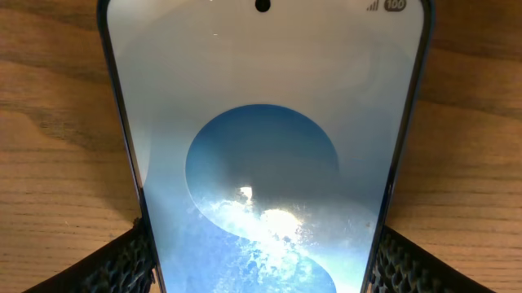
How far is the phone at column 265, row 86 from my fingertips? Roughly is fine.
From the fingertips, the distance to the phone at column 265, row 86 comes to 0.06 m.
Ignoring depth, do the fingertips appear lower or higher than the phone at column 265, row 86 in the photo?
The fingertips are lower in the photo.
